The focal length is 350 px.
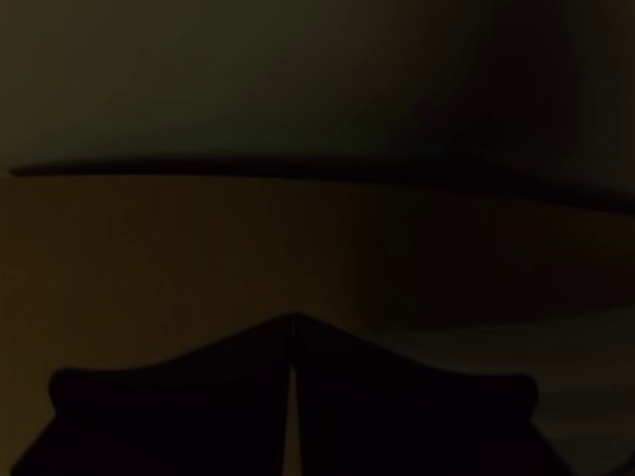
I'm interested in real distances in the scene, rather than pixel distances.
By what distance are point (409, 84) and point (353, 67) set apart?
29 millimetres

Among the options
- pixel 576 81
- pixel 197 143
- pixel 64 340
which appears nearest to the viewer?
pixel 576 81

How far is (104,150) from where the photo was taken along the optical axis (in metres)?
0.202

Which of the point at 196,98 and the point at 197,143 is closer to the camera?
the point at 196,98

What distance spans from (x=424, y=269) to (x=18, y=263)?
25.4 centimetres

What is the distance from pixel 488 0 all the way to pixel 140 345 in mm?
228

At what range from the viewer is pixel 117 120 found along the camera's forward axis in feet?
0.575

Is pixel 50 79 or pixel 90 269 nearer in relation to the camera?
pixel 50 79

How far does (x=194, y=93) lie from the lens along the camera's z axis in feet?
0.531

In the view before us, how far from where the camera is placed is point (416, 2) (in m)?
0.110

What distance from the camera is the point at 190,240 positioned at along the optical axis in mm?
179

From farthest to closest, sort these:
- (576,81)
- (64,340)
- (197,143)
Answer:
(197,143), (64,340), (576,81)

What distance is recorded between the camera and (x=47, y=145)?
188mm

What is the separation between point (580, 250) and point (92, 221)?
311 millimetres

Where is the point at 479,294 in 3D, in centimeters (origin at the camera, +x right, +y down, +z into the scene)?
(8.7, 3.0, 17.3)

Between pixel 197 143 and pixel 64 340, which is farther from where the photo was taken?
pixel 197 143

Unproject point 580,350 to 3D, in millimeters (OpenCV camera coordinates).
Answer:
(160, 69, 159)

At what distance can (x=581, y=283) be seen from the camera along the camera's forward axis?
0.574 feet

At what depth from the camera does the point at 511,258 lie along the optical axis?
0.591ft

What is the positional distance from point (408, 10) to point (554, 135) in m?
0.132

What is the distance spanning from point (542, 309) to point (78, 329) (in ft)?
0.868

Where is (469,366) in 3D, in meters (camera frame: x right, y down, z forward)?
(0.079, 0.066, 0.160)

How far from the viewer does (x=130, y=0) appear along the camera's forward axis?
4.05 inches
